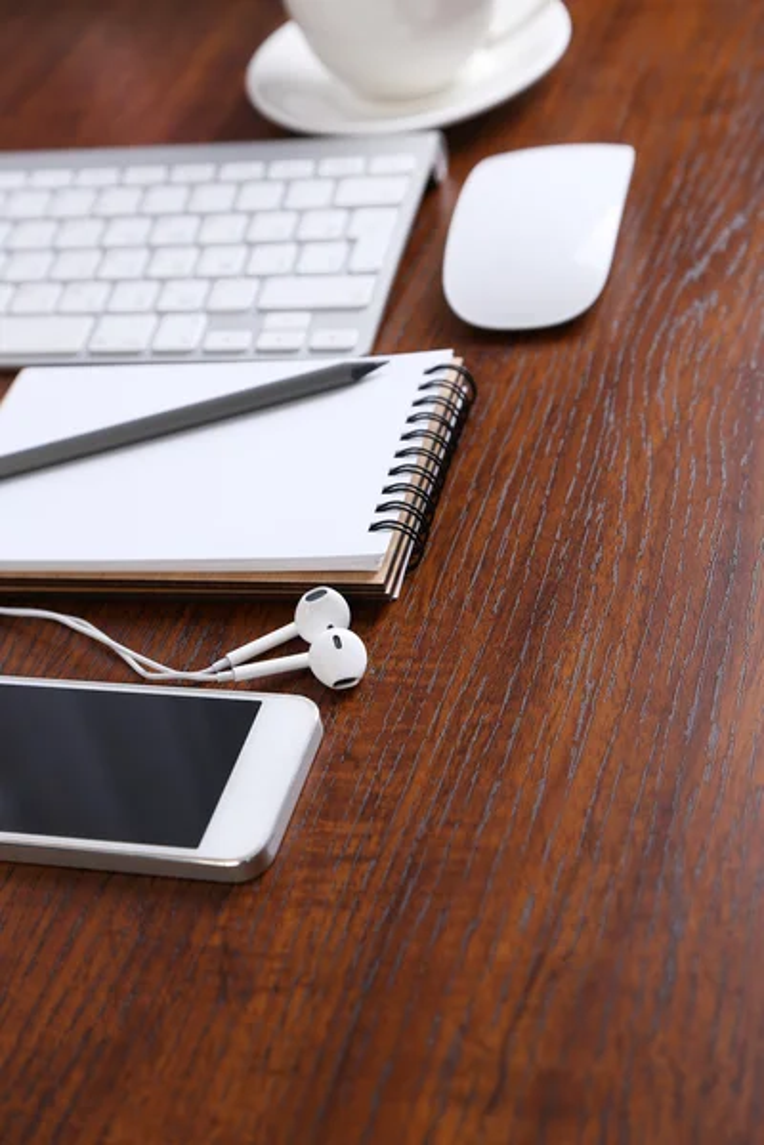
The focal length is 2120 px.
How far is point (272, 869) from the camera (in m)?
0.529
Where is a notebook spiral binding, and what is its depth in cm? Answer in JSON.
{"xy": [426, 457], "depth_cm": 60.8}
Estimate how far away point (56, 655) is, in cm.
59.4
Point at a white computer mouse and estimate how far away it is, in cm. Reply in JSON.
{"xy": [535, 235], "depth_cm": 66.3}
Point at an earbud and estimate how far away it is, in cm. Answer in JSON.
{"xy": [319, 659], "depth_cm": 56.0}
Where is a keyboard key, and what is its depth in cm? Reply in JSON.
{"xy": [318, 292], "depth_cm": 67.7}
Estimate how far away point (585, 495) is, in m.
0.602
